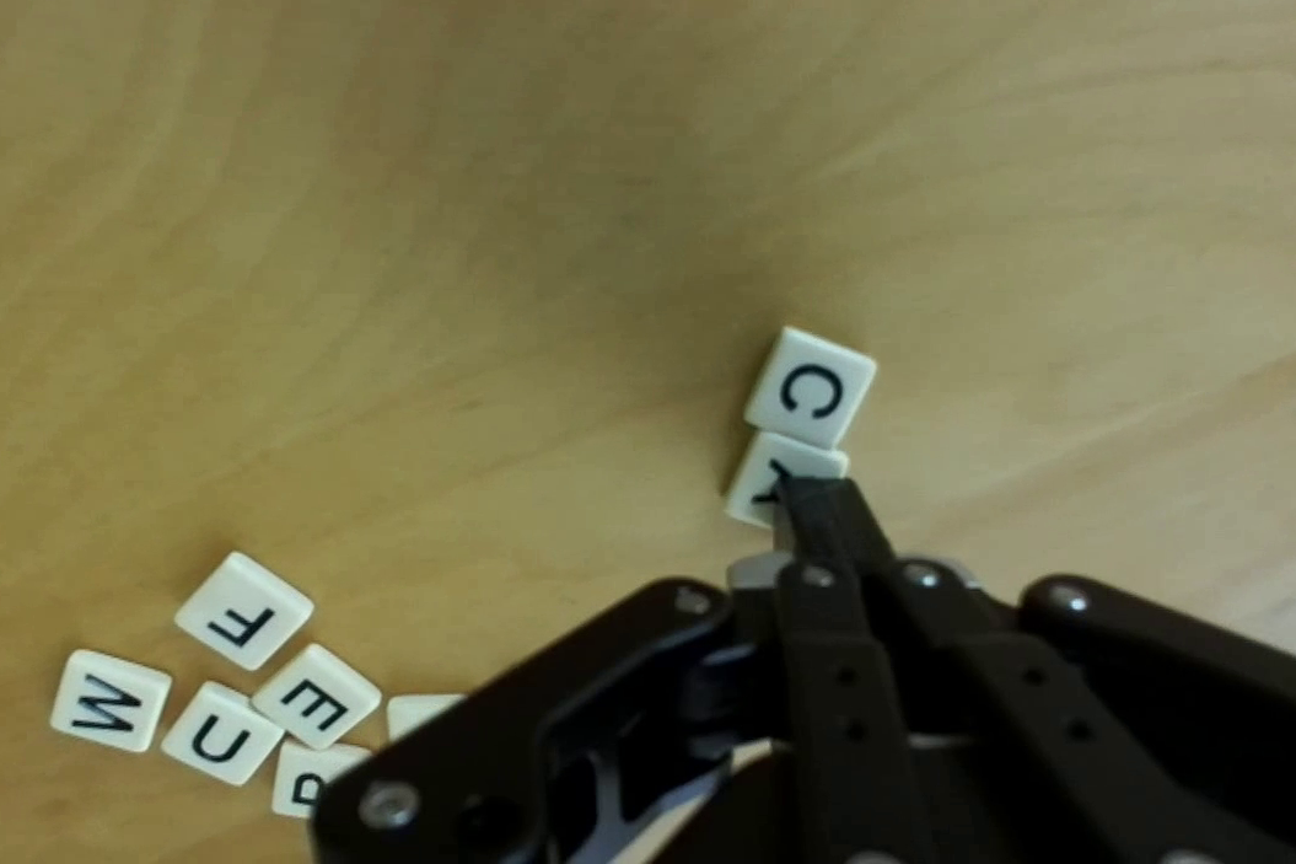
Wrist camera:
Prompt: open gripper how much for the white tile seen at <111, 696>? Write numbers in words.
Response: Two centimetres

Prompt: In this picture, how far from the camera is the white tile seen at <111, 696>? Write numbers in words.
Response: Eighteen centimetres

